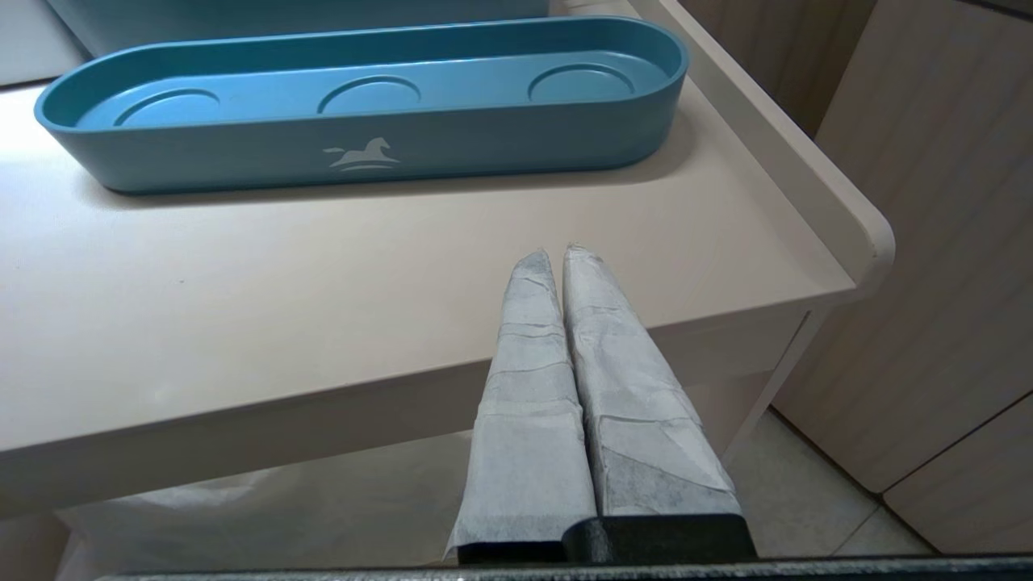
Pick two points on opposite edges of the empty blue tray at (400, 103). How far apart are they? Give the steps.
Real span ≈ 36.2 cm
Opposite edges: (39, 123), (681, 88)
Apparent span = √((681 − 39)² + (123 − 88)²) = 643 px
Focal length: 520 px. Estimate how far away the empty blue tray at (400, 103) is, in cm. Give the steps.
Distance = focal length × real span / apparent span = 520 × 36.2 / 643 = 29.3 cm
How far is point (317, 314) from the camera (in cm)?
25.5
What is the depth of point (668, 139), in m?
0.326
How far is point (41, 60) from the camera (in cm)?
40.6
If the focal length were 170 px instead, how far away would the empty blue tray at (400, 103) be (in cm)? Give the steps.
Distance = focal length × real span / apparent span = 170 × 36.2 / 643 = 9.6 cm
